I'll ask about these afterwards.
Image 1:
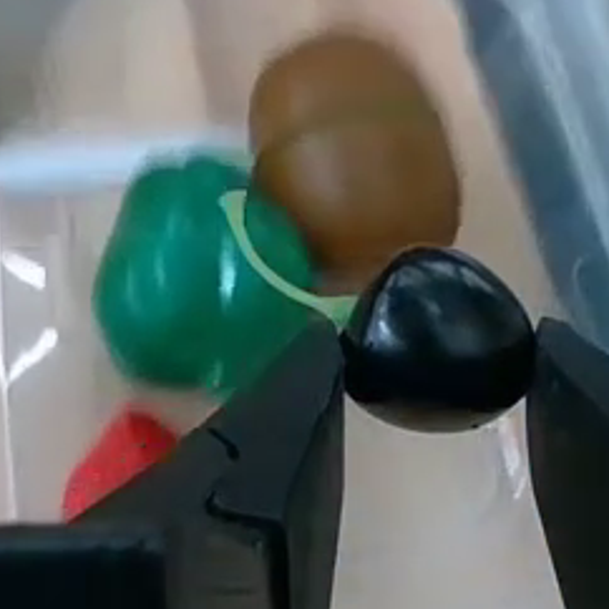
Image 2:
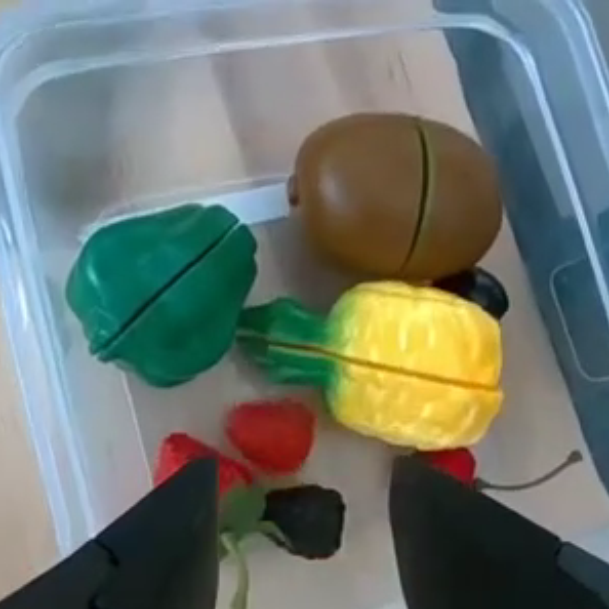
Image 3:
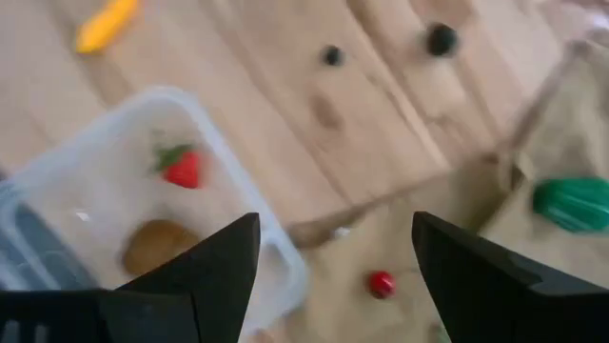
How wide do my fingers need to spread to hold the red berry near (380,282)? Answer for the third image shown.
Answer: 24mm.
